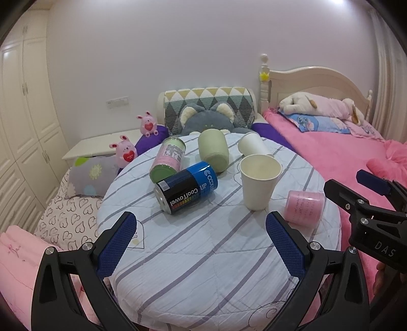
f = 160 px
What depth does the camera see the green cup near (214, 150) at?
0.36 m.

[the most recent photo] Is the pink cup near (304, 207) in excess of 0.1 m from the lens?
Yes.

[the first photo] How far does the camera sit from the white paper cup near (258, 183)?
0.23 m.

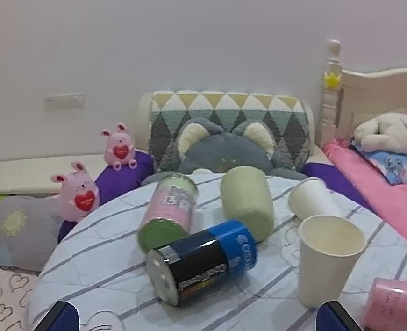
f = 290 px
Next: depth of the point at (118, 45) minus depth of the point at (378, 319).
1.01 m.

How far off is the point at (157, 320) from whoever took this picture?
0.26 m.

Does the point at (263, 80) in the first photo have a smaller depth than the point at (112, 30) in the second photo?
Yes.

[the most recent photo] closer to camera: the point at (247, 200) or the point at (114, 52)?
The point at (247, 200).

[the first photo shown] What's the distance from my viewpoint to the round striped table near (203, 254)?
0.21 m.

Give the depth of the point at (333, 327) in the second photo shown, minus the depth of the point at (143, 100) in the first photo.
-1.14 m.

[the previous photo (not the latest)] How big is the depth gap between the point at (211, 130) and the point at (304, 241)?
0.34 m.

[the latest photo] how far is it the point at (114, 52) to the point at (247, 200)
1.14 m.

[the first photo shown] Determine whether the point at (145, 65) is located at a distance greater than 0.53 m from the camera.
Yes.

